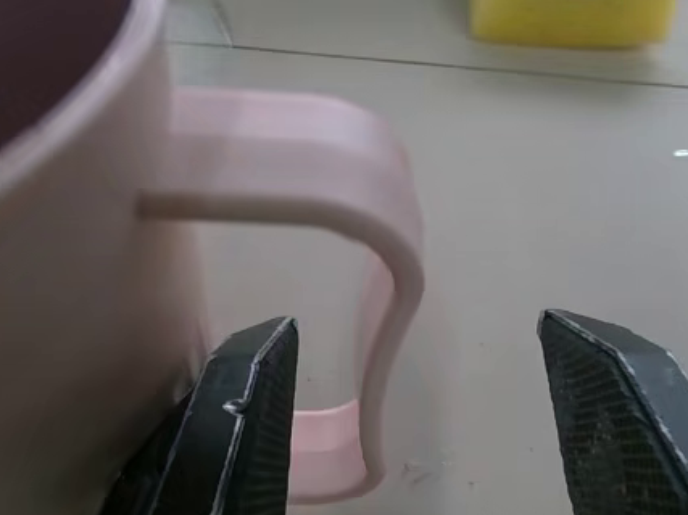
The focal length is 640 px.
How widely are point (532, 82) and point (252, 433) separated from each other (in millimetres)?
199

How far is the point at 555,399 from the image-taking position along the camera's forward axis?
0.093 meters

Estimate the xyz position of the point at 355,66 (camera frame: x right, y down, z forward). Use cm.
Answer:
(0.4, -6.9, 23.1)

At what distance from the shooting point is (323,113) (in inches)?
2.77

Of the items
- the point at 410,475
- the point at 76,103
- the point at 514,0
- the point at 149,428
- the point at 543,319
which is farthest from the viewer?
the point at 514,0

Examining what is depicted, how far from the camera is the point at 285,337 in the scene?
87 millimetres

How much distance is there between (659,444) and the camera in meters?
0.062

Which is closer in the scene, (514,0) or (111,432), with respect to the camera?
(111,432)

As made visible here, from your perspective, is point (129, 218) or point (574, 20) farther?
point (574, 20)

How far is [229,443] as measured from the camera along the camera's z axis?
65mm

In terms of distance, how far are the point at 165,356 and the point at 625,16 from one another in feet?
0.773

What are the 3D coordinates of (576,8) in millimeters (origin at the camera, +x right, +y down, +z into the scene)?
(87, -93, 237)

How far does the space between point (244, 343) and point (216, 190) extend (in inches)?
1.05

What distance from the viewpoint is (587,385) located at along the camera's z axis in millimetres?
78

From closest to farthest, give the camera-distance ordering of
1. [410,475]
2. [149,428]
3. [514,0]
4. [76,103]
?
[76,103]
[149,428]
[410,475]
[514,0]

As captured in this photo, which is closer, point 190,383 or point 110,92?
point 110,92

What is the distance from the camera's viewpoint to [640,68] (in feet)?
0.786

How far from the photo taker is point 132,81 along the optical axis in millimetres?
54

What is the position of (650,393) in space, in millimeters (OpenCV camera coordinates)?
(32, 14, 66)

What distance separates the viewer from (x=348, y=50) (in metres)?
0.236

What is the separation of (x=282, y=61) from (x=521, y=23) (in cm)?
9.2

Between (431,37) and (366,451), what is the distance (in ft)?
0.617
